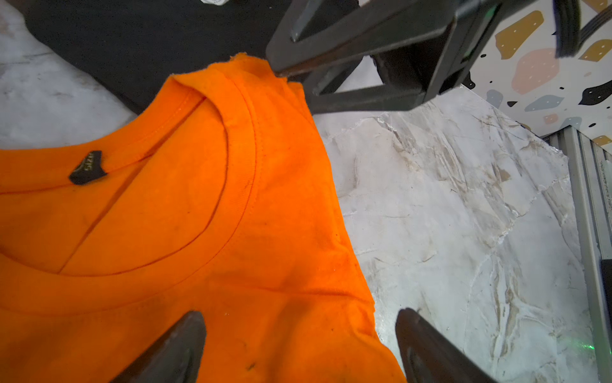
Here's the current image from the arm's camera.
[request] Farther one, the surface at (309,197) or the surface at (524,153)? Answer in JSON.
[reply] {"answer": "surface at (524,153)"}
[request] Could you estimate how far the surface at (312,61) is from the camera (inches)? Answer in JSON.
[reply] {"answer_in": 3.6}
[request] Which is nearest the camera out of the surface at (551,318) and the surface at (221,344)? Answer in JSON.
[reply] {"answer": "surface at (221,344)"}
